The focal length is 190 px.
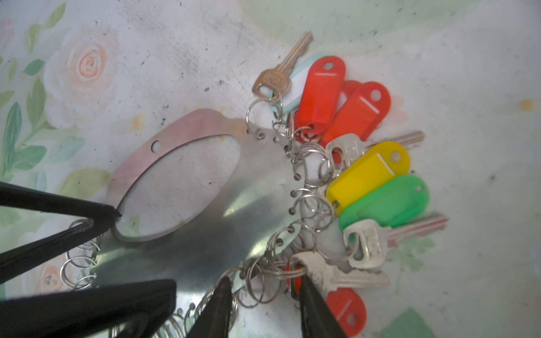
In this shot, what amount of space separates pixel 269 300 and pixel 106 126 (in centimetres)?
18.0

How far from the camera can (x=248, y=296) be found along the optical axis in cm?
11.6

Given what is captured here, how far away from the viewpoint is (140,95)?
15.4 cm

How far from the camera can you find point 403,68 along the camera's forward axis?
11.2 centimetres

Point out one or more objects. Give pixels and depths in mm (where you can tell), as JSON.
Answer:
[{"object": "ringed silver key", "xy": [342, 278], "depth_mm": 106}, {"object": "keyring", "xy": [257, 187]}]

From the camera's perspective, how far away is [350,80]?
0.114m

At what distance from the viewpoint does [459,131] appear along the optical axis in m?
0.102

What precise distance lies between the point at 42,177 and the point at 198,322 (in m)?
0.211

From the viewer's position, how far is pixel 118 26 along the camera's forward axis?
16.9 cm

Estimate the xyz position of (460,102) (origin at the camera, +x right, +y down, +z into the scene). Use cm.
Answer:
(10.7, -3.9, 10.3)

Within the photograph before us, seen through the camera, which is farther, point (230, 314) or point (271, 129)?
point (271, 129)

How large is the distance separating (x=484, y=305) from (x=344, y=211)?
75 millimetres

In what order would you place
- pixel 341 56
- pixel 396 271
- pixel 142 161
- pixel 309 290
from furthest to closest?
pixel 142 161 > pixel 341 56 > pixel 396 271 > pixel 309 290

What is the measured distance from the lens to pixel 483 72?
10.3 centimetres

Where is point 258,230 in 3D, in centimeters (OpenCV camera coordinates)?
(-0.4, 3.1, 11.9)

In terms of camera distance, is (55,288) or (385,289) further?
(55,288)

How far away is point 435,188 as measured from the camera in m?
0.101

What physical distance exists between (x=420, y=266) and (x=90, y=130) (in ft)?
0.830
